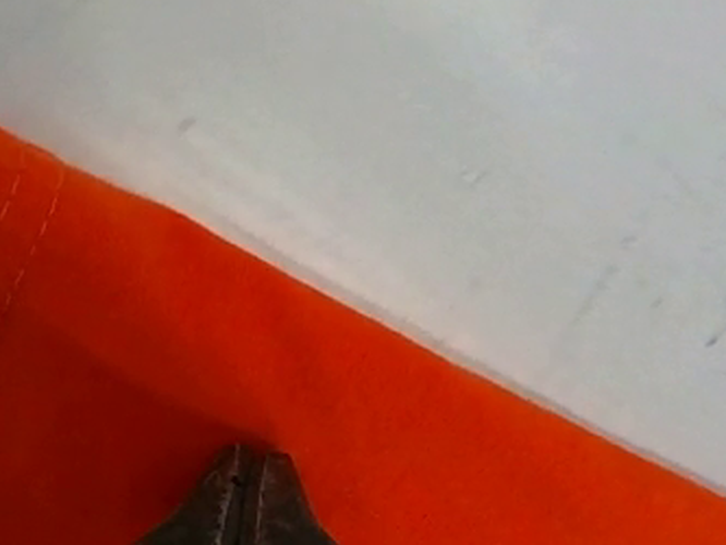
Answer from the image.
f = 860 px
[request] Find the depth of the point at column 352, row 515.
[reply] 15.6 centimeters.
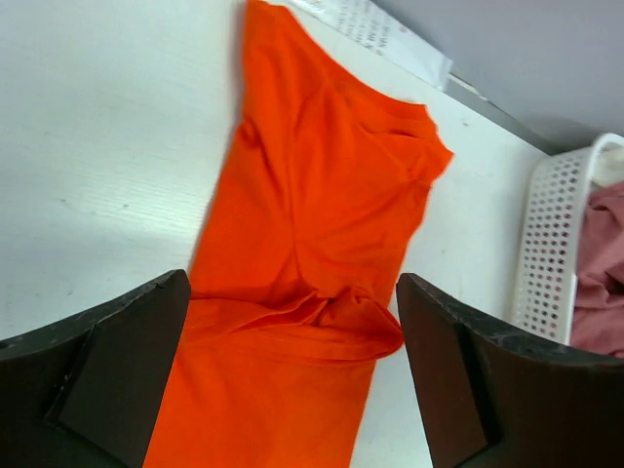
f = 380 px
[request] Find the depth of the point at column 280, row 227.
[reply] 32.2 centimeters.
